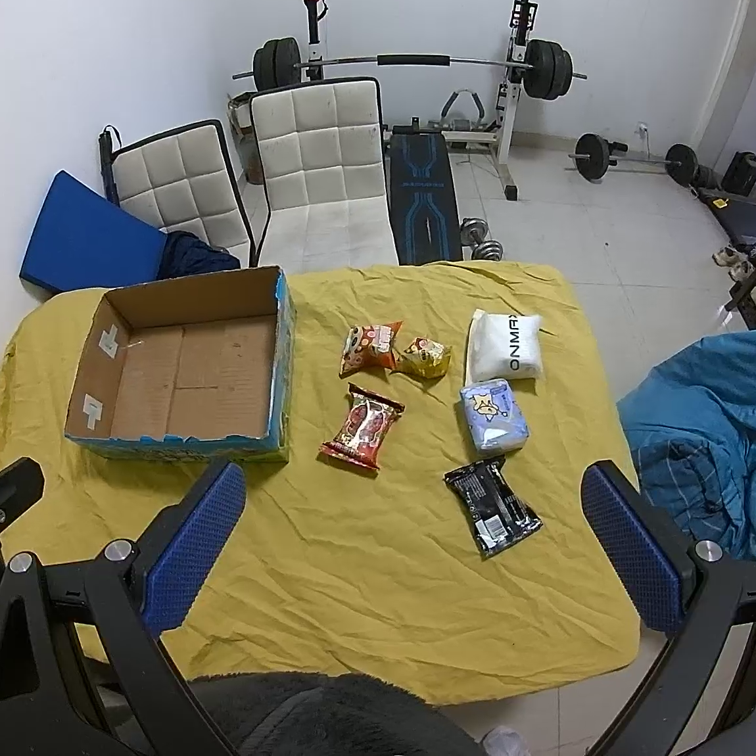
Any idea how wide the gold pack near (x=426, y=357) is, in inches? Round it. about 3 in
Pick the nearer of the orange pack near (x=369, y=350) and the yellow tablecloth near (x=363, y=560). the yellow tablecloth
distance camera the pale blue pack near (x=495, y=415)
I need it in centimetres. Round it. about 52 cm
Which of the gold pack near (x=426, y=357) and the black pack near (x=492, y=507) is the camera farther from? the gold pack
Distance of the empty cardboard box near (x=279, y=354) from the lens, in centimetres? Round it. about 49 cm
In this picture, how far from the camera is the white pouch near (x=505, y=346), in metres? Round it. about 0.56 m
